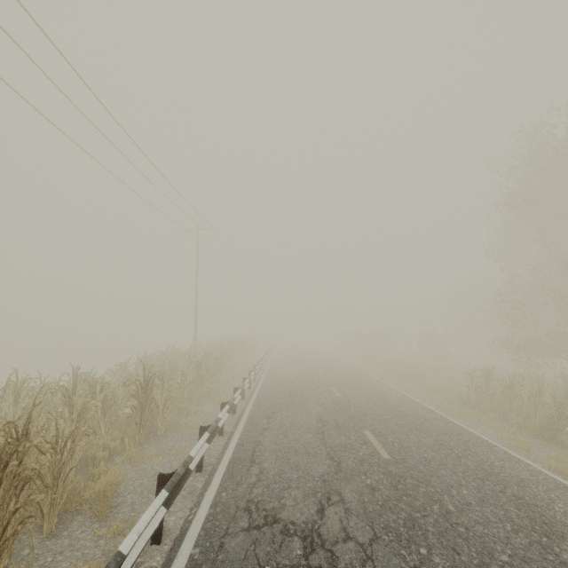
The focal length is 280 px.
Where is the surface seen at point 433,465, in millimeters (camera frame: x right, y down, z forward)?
(3281, 3982, 6230)

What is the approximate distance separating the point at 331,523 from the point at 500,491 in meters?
3.58

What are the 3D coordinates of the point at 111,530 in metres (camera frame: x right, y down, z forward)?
(-2.53, 3.61, 4.17)

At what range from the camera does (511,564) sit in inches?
142

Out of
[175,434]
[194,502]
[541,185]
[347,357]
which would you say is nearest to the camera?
[194,502]

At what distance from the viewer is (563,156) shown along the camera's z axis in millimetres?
16859

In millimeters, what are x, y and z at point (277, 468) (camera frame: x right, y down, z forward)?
(-138, 3820, 5891)

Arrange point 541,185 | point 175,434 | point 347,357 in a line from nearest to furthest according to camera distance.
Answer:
point 175,434 < point 541,185 < point 347,357

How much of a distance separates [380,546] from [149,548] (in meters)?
3.15

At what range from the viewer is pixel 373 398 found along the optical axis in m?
12.2

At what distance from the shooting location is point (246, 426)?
8406mm

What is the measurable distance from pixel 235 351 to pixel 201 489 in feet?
52.7

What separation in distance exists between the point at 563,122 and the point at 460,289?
28.7 meters

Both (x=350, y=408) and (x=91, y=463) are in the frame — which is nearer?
(x=91, y=463)

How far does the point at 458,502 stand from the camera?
488 cm

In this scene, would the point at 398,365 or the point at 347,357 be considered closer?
the point at 398,365

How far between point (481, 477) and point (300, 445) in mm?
3844

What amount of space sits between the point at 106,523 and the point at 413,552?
14.7 ft

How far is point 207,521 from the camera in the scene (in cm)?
429

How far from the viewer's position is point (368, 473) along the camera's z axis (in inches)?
226

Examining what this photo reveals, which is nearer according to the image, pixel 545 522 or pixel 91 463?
pixel 545 522

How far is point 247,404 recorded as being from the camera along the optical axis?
10992 mm

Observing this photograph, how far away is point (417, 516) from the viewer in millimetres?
4457
